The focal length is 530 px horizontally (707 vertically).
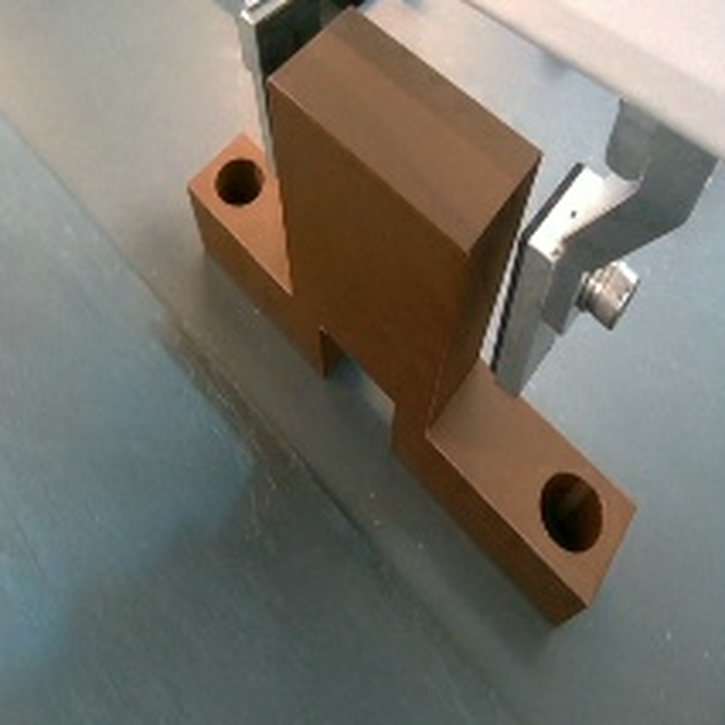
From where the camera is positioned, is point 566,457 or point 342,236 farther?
point 566,457

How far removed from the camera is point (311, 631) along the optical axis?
0.462ft

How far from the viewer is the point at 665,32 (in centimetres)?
6.1

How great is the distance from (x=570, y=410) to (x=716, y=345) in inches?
2.77

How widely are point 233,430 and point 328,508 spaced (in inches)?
1.50

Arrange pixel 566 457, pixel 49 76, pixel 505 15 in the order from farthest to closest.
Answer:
pixel 49 76 > pixel 566 457 > pixel 505 15

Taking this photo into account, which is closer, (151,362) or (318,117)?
(318,117)

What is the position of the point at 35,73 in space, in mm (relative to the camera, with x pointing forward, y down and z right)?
(274, -113, -170)

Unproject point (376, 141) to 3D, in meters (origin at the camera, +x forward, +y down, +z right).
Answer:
(0.124, -0.039, 0.003)

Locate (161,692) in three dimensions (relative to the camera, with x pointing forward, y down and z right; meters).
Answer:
(0.108, 0.051, -0.041)

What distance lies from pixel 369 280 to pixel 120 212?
152 mm

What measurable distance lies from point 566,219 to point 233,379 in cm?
14.2

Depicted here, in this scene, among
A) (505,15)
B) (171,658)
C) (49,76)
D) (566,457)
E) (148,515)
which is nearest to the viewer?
(505,15)

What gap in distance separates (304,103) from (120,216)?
0.484ft

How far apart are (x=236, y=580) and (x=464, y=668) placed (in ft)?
0.236

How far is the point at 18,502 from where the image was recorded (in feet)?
0.394

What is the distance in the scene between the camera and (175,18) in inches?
11.47

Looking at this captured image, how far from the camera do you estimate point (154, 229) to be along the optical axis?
23.7 centimetres

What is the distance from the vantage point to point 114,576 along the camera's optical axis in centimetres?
12.0

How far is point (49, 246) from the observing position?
0.197 m

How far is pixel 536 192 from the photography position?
0.816 feet

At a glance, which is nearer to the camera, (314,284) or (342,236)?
(342,236)

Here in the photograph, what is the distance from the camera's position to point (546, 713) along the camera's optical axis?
168mm
